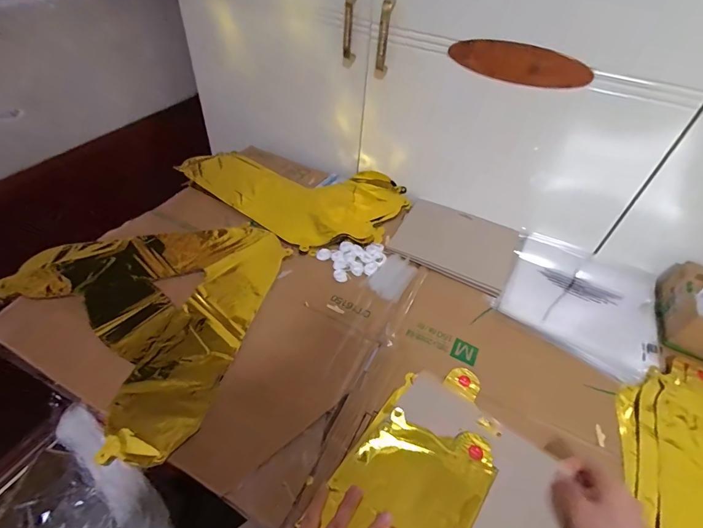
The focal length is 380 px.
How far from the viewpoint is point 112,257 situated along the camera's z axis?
597mm

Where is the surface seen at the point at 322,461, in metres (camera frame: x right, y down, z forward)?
(-0.032, 0.219, 0.422)

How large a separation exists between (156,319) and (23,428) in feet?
3.109

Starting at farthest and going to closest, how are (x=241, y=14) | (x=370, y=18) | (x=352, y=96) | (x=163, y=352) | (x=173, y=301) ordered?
(x=241, y=14) → (x=352, y=96) → (x=370, y=18) → (x=173, y=301) → (x=163, y=352)

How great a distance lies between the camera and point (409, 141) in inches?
28.30

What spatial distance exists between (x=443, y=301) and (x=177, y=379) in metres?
0.384

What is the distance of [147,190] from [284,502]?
38.22 inches

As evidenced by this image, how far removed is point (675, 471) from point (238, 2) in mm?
1051

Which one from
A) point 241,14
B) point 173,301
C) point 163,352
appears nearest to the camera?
point 163,352

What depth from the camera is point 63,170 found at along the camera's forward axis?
0.835m

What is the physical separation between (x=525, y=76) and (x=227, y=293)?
535 mm

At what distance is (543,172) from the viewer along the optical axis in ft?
2.204

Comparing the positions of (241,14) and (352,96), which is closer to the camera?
(352,96)

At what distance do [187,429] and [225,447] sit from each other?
0.165 feet

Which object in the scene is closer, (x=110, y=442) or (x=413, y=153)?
(x=110, y=442)

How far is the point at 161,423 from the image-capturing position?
43.3cm

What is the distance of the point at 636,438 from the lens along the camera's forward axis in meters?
0.457

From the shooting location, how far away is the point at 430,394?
0.474 metres

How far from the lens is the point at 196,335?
513 millimetres

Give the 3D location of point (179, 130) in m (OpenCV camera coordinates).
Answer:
(-0.477, -0.370, 1.059)

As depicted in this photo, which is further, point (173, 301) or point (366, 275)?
point (366, 275)

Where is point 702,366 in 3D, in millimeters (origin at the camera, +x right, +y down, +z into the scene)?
(473, 138, 527)

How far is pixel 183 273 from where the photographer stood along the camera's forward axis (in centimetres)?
58.4
